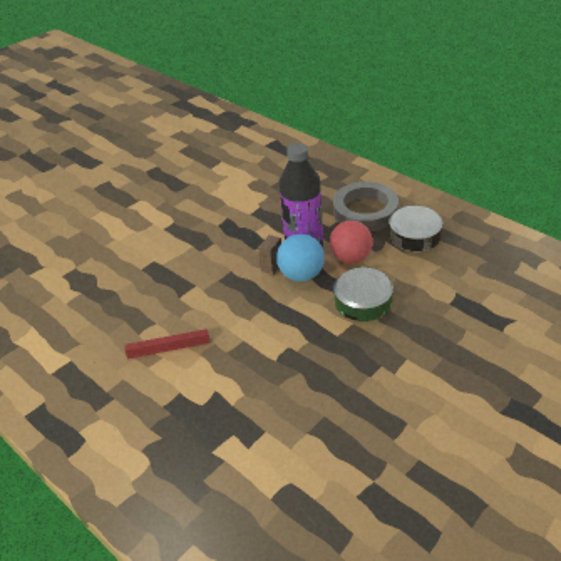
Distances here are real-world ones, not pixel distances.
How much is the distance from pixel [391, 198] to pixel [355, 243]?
16.7 cm
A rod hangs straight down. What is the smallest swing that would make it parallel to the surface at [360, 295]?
89°
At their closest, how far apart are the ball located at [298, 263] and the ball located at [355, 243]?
1.6 cm
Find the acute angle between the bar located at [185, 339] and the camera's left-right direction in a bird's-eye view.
10°
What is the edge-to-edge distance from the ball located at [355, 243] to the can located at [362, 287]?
2.5 cm
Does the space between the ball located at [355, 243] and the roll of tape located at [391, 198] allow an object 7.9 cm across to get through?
no
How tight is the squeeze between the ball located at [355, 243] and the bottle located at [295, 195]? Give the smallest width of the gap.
2.0 cm
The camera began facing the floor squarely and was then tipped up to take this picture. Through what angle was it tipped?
48°
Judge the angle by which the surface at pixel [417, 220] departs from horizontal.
0°
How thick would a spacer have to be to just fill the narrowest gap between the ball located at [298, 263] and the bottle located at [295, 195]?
0.8 cm
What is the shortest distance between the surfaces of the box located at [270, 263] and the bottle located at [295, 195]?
2.2 cm
